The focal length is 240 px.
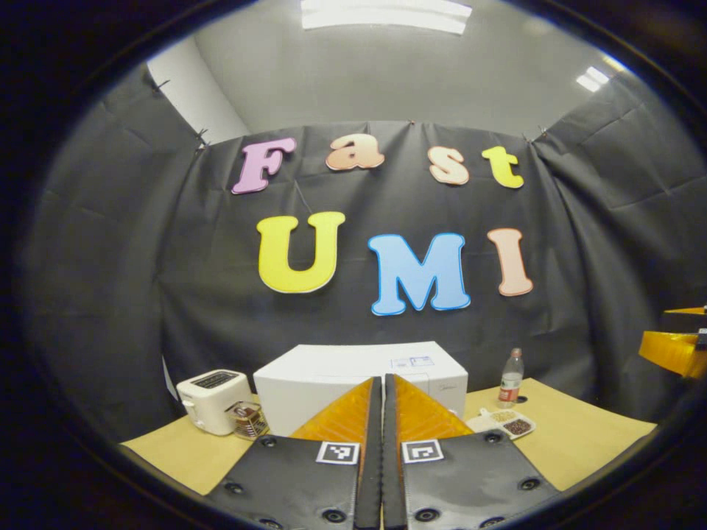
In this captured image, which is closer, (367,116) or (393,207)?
(393,207)

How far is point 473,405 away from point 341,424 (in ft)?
2.422

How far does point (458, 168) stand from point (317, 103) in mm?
1937

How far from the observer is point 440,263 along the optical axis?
82.1cm

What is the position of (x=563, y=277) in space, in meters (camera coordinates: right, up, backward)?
(0.947, -0.058, -0.756)

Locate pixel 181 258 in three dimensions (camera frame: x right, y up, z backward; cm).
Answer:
(-74.8, 3.8, -82.0)

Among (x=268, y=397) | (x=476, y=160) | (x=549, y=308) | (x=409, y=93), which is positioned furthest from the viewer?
(x=409, y=93)

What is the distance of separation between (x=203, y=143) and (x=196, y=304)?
1.114 m

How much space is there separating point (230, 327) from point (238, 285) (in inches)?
7.22

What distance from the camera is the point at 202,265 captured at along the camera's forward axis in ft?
2.684

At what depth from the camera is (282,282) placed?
2.648 feet

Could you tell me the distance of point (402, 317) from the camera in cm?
78.1

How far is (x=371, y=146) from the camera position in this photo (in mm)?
955

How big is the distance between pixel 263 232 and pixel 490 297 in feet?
2.993

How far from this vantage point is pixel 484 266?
0.810 metres

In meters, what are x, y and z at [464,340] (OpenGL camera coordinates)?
(0.395, -0.312, -0.743)

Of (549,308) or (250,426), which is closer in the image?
(250,426)

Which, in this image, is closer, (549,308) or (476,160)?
(549,308)

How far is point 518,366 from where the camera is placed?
49.2cm

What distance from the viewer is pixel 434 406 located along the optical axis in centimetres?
9.8

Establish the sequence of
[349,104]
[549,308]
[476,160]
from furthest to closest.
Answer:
[349,104]
[476,160]
[549,308]

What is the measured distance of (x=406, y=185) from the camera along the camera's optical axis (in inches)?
35.46

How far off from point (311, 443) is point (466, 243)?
0.915m
